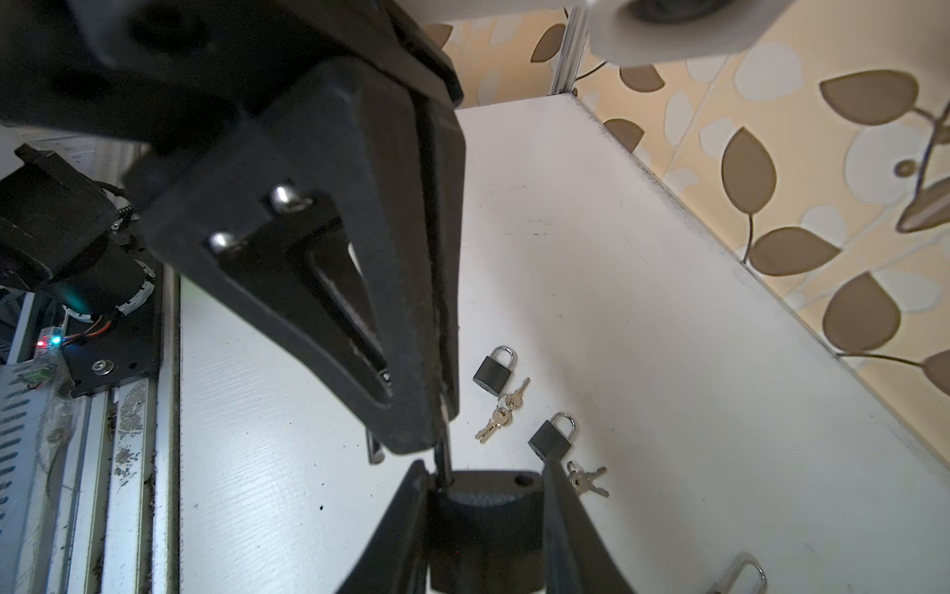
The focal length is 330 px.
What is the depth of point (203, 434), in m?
0.297
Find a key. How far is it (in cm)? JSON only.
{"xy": [499, 417], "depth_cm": 33.3}
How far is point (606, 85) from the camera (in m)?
0.677
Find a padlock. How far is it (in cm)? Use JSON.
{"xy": [549, 442], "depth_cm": 32.0}
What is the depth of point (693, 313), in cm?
44.2
